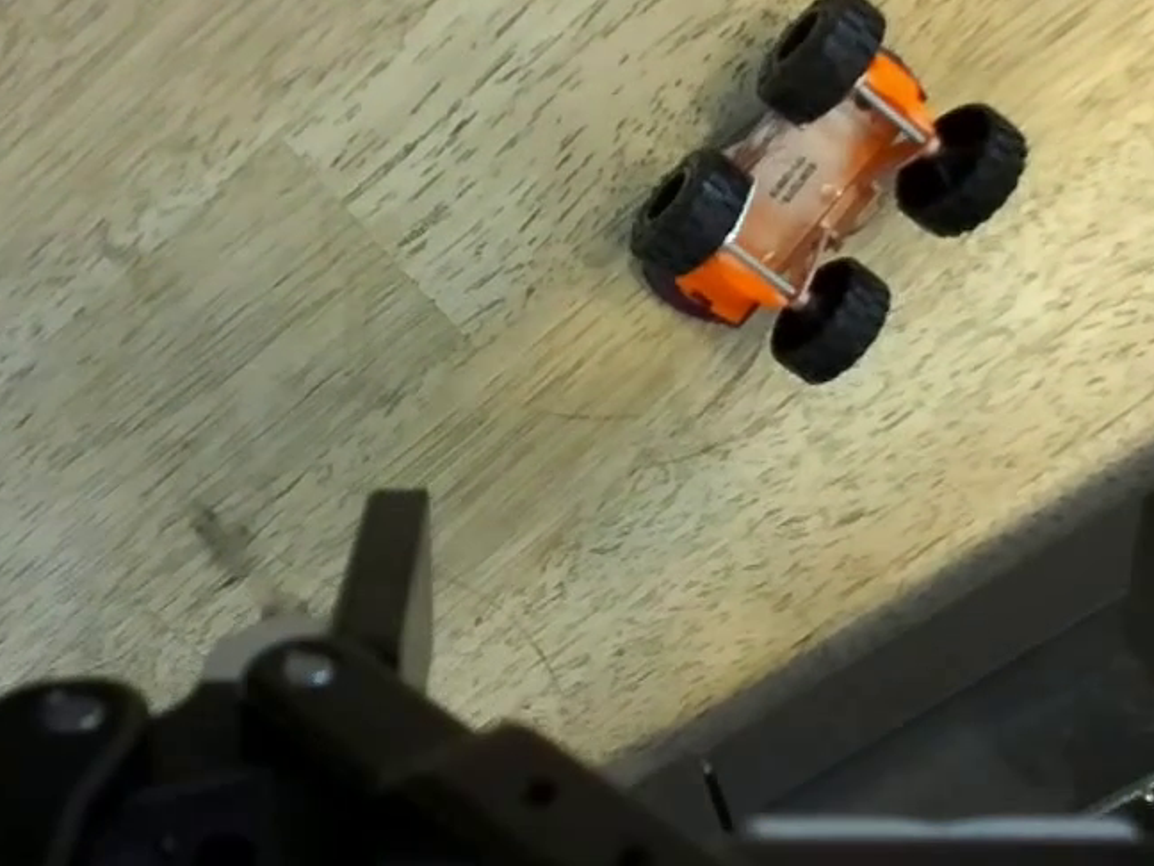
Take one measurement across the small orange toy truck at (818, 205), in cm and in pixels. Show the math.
Physical size ≈ 6.8 cm
Endpoints: (719, 321), (921, 86)
Size in the image = √((921 − 719)² + (321 − 86)²) = 310 px
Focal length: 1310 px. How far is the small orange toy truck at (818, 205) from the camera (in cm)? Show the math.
Depth = focal length × physical size ÷ size in the image = 1310 × 6.8 ÷ 310 = 28.7 cm
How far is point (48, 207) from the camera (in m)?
0.297
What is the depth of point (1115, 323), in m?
0.325
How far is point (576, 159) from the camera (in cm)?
29.9
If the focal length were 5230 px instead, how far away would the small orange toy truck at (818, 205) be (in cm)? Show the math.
Depth = focal length × physical size ÷ size in the image = 5230 × 6.8 ÷ 310 = 114.7 cm
